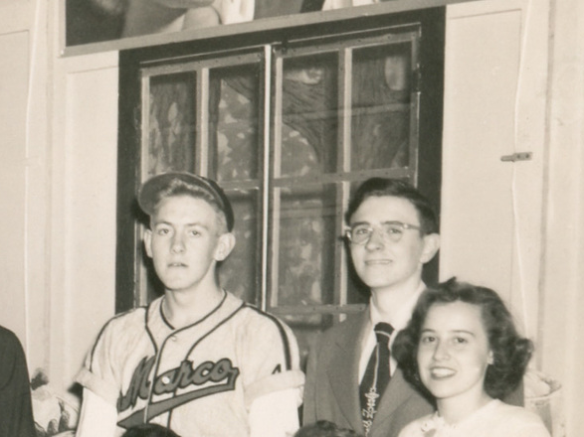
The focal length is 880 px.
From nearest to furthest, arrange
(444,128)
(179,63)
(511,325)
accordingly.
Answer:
1. (511,325)
2. (444,128)
3. (179,63)

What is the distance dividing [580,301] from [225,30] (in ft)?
6.00

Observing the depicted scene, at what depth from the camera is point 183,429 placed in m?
2.73

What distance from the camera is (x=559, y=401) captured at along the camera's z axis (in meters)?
2.82

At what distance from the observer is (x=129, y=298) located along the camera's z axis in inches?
156

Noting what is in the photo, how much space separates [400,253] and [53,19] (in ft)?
7.67

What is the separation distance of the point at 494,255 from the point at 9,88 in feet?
8.36

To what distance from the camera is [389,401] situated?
102 inches

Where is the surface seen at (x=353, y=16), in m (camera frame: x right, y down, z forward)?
(0.24, -0.77, 3.38)

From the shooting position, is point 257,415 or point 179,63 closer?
point 257,415

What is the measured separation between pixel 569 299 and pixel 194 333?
3.96 feet

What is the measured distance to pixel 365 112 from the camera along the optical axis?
134 inches

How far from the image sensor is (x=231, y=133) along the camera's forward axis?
385cm

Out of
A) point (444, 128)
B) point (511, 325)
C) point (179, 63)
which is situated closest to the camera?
point (511, 325)

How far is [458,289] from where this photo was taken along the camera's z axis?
2.47 m

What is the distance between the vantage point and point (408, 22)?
323 centimetres

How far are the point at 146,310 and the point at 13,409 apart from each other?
1.75 feet

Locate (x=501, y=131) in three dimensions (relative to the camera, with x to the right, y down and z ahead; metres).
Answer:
(0.71, -0.29, 2.99)

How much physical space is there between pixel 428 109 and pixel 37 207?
79.7 inches

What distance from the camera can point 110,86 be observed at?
405cm

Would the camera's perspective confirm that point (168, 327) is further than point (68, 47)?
No

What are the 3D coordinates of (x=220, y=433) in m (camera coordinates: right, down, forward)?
(-0.22, 0.66, 2.71)
